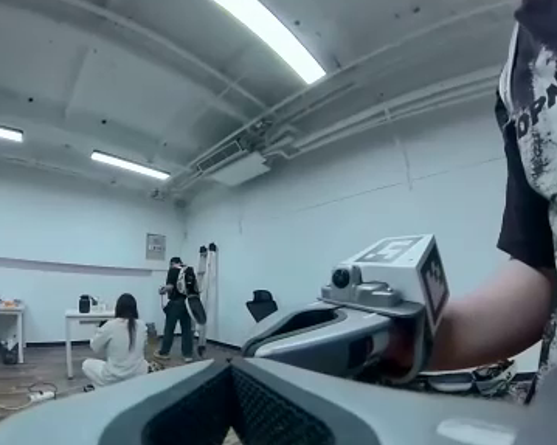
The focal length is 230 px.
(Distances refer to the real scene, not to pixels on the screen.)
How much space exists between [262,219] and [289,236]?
594 mm

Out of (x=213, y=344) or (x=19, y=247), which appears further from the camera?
(x=213, y=344)

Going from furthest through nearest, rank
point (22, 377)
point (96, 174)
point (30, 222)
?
point (96, 174)
point (30, 222)
point (22, 377)

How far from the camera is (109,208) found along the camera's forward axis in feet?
12.147

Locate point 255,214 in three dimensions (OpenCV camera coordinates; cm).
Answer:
(-37.9, -13.3, 388.8)

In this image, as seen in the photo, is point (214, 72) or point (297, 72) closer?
point (297, 72)

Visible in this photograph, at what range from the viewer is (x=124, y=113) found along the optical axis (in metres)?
2.711

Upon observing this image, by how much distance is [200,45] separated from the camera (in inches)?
85.45

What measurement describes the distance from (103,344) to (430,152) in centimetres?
379.8

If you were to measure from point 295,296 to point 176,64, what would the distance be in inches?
129.17

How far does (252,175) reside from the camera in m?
3.733

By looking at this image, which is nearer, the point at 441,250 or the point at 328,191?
the point at 441,250

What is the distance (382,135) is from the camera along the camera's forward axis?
2.886 meters

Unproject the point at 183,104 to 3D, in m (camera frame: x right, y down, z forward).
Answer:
(-1.212, -1.641, 2.856)

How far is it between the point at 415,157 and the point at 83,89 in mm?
4081

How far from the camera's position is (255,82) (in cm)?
277.7

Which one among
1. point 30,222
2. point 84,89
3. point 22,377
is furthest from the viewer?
point 30,222

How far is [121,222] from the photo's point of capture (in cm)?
387.3

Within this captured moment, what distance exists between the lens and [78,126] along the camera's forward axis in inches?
98.07

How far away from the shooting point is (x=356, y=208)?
9.623ft

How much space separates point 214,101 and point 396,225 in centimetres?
259.1

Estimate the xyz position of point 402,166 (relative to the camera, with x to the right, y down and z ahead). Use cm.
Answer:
(145.5, -65.8, 268.2)

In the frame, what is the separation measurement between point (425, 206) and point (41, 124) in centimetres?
485.7
